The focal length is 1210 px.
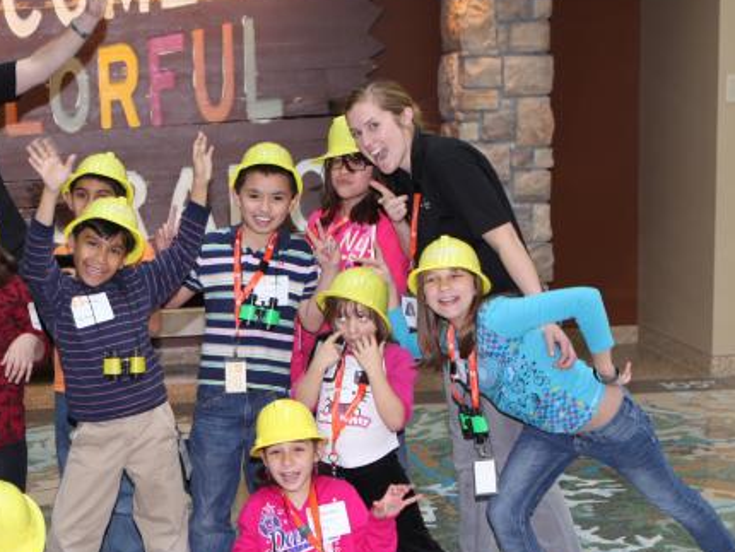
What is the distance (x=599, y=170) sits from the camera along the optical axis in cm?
670

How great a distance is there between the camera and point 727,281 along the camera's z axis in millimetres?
5989

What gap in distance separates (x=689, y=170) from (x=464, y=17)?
53.9 inches

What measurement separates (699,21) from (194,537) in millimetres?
3850

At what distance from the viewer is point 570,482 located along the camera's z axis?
450 cm

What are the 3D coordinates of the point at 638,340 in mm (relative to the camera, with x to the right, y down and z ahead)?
(1482, 356, 6809)

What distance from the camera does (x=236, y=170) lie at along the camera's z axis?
351cm

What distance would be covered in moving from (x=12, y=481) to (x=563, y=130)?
417 cm

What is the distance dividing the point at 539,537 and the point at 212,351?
104 cm

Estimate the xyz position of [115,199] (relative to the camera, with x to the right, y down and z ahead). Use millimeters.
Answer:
(-671, -205, 3181)

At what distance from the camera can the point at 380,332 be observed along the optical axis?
10.5 feet

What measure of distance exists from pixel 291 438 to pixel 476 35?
137 inches

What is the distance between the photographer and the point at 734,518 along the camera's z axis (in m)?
4.11

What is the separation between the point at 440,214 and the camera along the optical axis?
332 centimetres

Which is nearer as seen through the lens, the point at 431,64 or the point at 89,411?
the point at 89,411

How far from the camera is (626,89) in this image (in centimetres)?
664

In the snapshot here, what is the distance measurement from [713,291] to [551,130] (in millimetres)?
1095

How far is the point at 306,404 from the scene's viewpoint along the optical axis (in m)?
3.22

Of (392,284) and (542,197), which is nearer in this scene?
(392,284)

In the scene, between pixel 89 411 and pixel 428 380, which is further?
pixel 428 380

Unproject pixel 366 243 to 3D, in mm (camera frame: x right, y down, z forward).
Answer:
(-3, -94, 3515)
